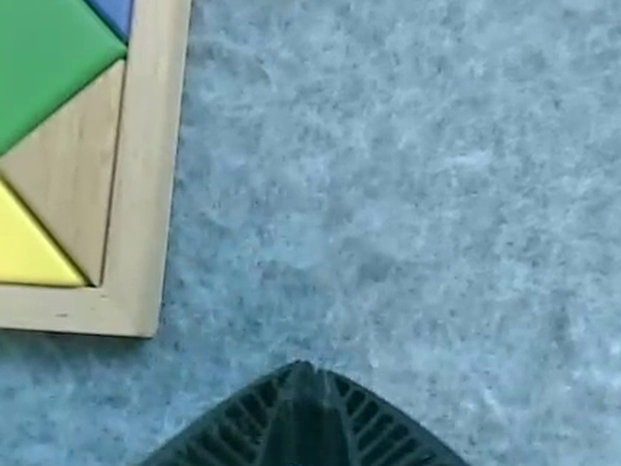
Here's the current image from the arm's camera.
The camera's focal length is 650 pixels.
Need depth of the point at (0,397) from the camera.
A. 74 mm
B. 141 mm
B
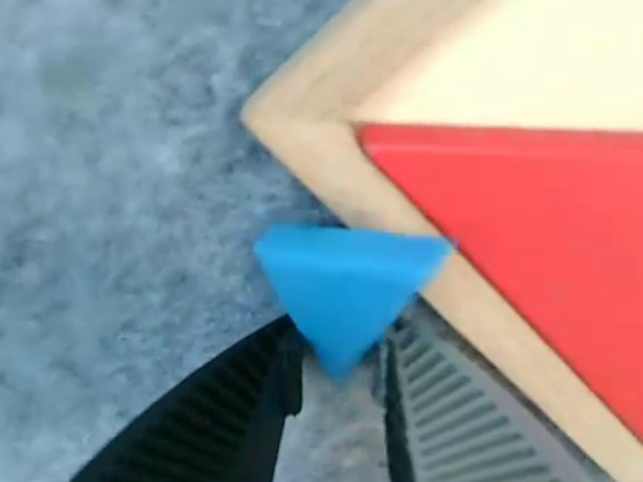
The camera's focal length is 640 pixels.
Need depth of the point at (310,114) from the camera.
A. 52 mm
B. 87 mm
B
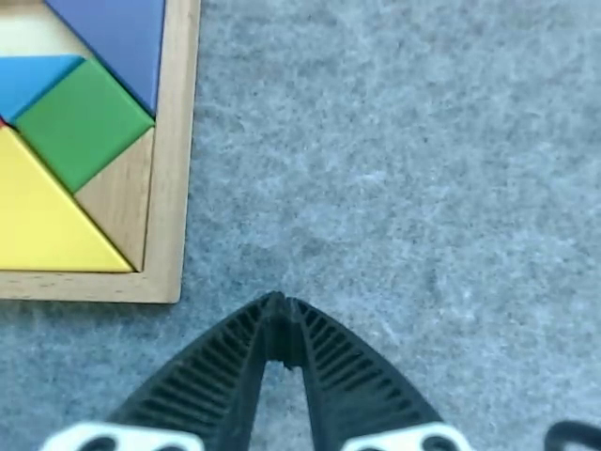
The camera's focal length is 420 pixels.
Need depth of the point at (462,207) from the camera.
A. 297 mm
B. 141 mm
B
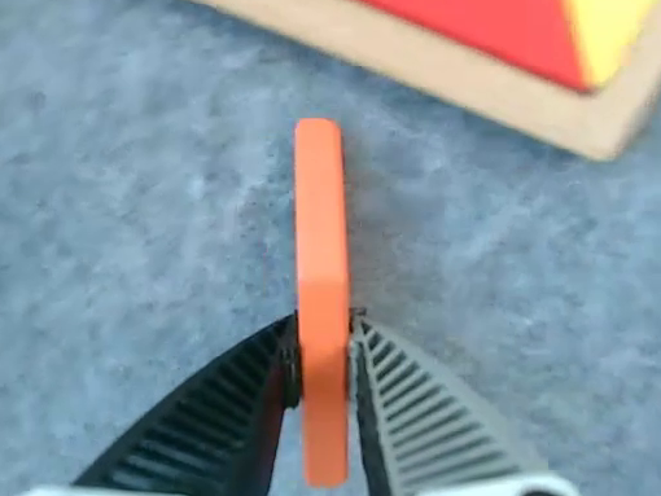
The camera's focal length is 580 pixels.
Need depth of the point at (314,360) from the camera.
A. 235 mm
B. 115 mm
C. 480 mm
B
